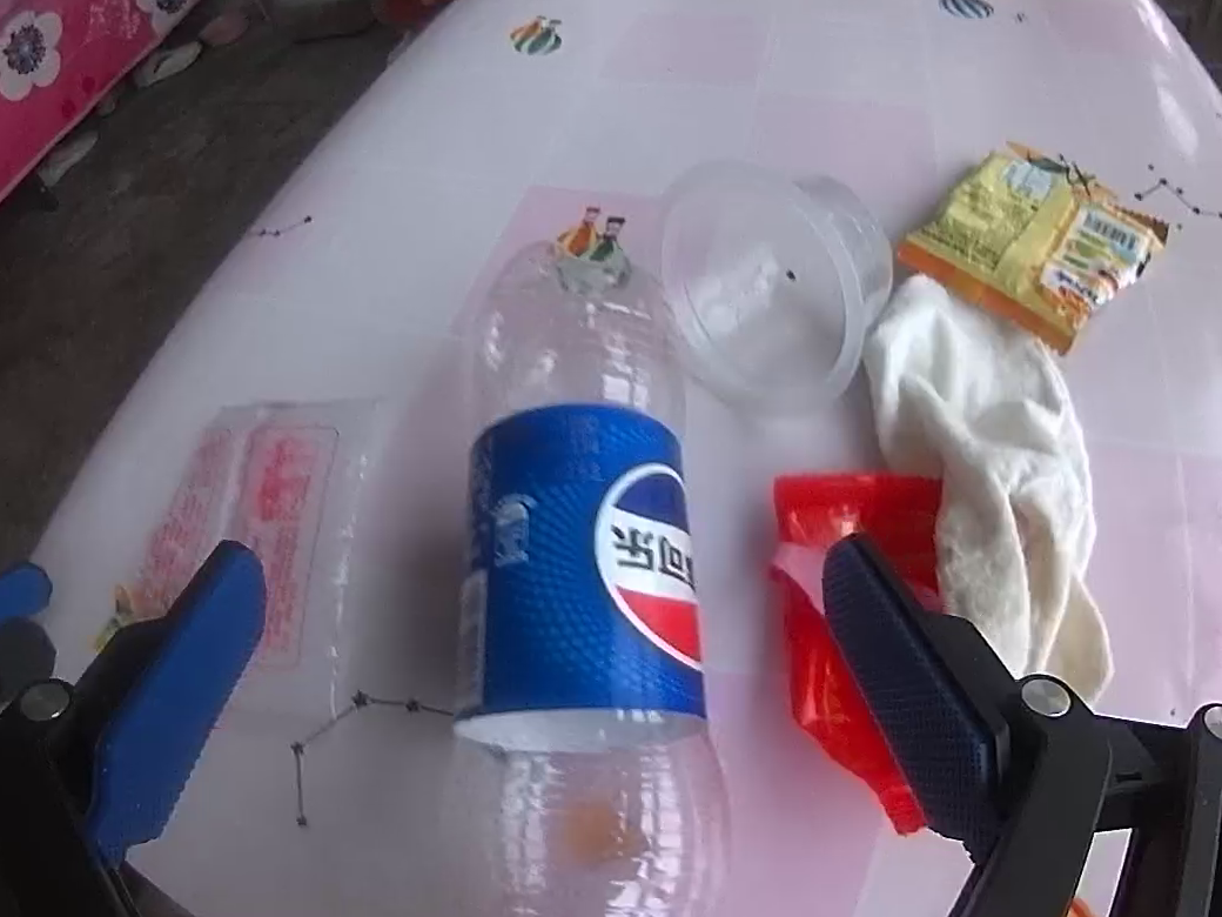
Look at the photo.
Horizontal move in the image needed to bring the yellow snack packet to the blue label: left.
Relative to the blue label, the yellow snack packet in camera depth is farther.
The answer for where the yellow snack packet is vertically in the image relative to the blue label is up.
